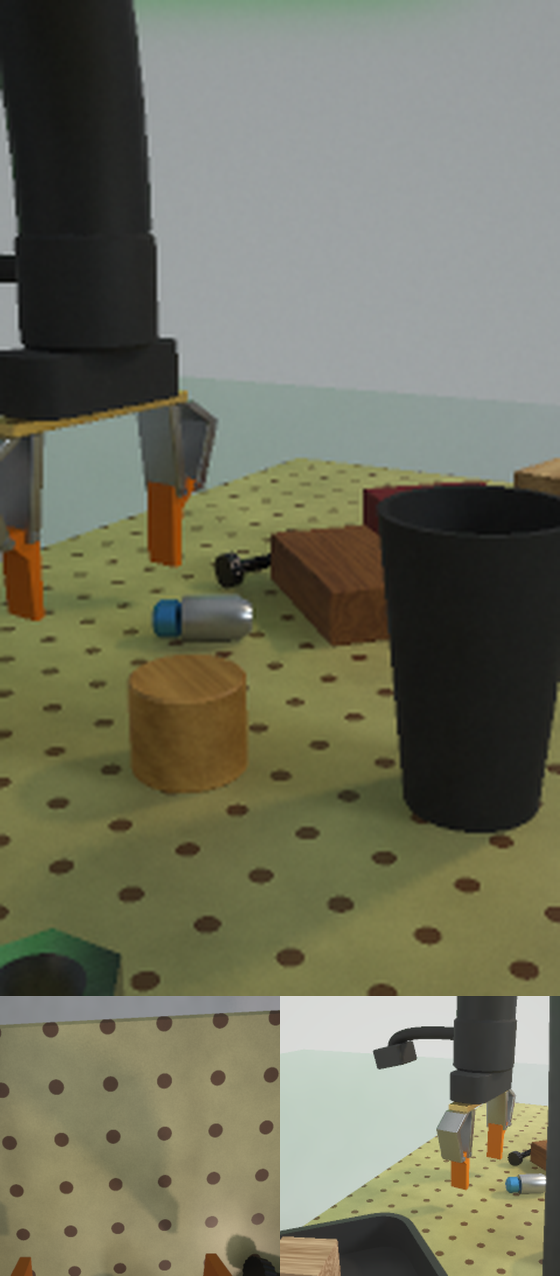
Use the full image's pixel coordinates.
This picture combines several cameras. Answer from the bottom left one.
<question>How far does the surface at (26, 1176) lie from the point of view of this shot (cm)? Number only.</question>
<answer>13.6</answer>
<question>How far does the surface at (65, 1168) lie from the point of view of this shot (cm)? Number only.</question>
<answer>13.9</answer>
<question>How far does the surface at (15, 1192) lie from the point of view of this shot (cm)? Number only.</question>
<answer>13.7</answer>
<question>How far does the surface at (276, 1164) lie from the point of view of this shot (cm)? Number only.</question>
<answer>15.8</answer>
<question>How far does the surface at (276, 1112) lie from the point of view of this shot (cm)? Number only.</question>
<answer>15.0</answer>
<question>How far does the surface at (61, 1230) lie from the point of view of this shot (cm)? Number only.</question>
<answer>14.7</answer>
